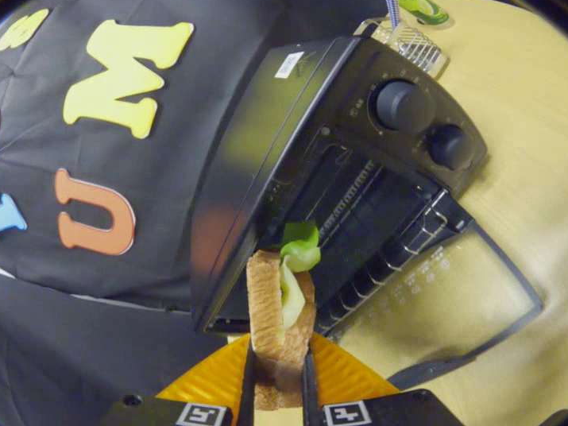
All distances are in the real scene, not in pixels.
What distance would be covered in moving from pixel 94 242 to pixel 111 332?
400mm

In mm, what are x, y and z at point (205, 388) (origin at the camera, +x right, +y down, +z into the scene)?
(-29, 72, 71)

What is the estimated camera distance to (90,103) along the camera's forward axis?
48.7 cm

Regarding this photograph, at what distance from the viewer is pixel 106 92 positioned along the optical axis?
482mm

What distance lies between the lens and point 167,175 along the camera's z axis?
0.62 m

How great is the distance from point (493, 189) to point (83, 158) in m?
0.87

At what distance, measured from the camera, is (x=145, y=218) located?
68.0 centimetres

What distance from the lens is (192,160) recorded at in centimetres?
61.1

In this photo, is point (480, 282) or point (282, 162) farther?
point (480, 282)

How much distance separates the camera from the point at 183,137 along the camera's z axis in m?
0.58

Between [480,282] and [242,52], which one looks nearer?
[480,282]

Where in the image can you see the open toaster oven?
(335, 182)

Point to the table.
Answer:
(558, 182)

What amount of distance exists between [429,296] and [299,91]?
244 mm

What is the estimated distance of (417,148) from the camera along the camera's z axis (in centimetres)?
15.7

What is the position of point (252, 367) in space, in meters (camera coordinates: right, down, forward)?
(-0.013, 0.075, 0.092)

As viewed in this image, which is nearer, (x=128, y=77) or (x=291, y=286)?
(x=291, y=286)

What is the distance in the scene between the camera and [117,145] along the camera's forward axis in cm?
56.3

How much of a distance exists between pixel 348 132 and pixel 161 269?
826 millimetres
